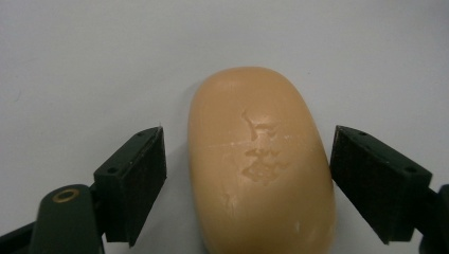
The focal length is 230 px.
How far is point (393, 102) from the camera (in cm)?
13.0
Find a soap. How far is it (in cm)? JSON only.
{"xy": [261, 179], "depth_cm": 8.5}
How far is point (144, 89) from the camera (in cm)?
12.9
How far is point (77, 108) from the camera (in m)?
0.124
